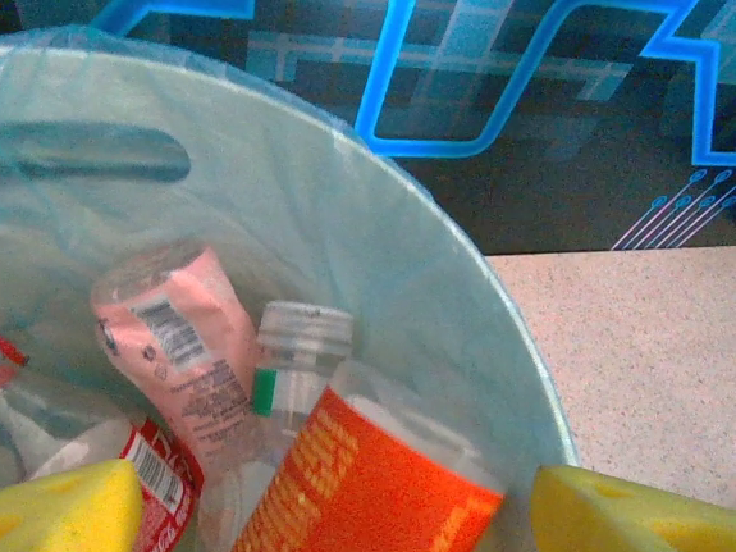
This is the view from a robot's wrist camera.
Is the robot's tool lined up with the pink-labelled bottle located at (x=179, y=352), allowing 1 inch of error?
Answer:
nope
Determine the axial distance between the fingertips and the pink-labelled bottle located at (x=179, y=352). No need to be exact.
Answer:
4 inches
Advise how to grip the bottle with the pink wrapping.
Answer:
Gently around its sides, without crushing it.
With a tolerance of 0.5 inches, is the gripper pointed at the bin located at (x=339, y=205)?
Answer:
nope
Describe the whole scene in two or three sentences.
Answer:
The camera looks down into a pale bin lined with a thin translucent bag, which holds several plastic bottles with pink, red and orange labels. Yellow gripper fingers show at the bottom left and bottom right corners. Outside the bin are a speckled pale surface and a dark panel with glowing-blue line graphics.
